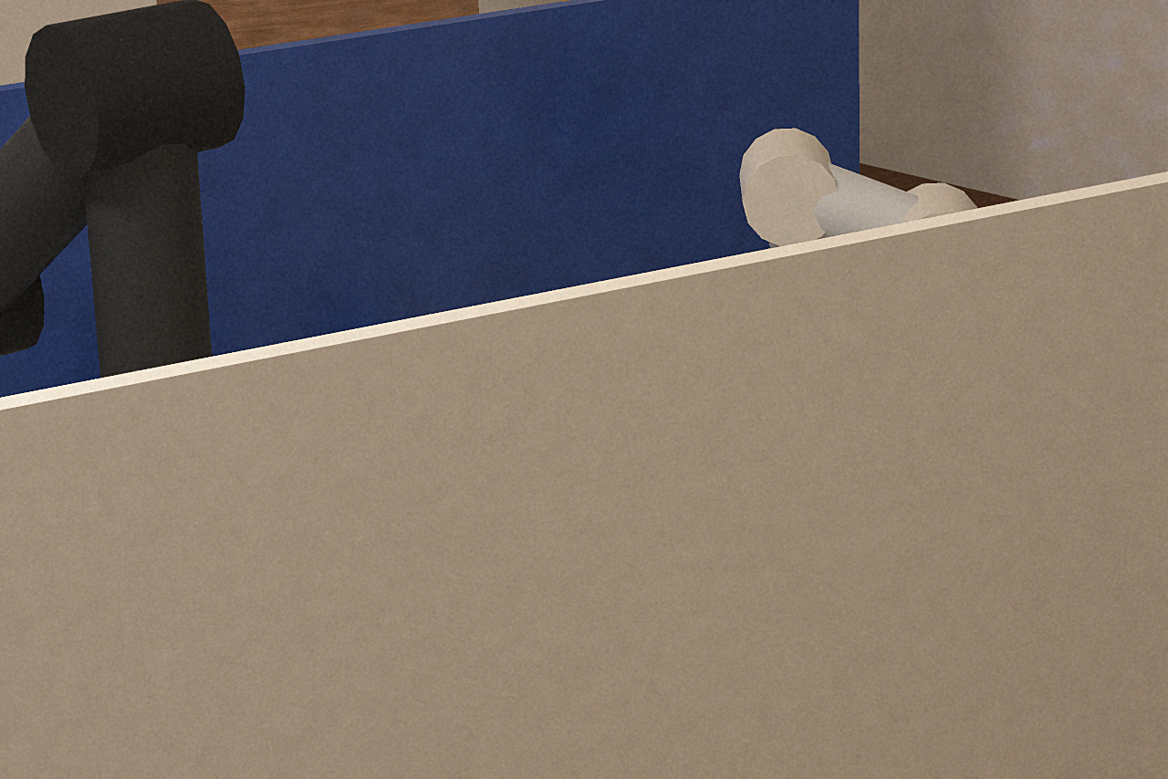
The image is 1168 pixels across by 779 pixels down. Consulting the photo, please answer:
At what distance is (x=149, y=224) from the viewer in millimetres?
2129

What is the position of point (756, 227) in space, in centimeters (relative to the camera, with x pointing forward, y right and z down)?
(277.7, 15.2, -14.2)

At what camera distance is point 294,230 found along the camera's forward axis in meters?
2.964

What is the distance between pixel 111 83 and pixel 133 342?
190mm

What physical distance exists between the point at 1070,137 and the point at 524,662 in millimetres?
4607

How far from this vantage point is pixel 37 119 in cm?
213.8

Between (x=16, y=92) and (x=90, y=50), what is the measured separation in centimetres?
75.0

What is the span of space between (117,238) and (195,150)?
80mm

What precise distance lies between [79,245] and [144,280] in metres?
0.746

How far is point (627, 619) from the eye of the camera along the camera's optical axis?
1.989 meters

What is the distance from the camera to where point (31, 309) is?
229.0 cm

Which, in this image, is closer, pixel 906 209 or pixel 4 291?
pixel 4 291

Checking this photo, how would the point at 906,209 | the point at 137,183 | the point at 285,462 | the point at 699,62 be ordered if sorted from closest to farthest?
the point at 285,462, the point at 137,183, the point at 906,209, the point at 699,62

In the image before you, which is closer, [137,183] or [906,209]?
[137,183]

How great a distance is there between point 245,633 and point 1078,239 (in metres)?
0.614

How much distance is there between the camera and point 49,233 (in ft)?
7.187

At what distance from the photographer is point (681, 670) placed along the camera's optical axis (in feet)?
6.629

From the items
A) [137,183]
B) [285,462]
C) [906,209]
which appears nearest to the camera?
[285,462]

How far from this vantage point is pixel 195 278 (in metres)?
2.162

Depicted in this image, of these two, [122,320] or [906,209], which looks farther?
[906,209]

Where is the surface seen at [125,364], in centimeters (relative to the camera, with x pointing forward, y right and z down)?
(216.6, -31.4, -1.7)

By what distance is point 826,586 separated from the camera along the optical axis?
205.6cm

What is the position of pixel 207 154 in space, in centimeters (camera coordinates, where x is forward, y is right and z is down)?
(290.1, -34.6, -21.6)
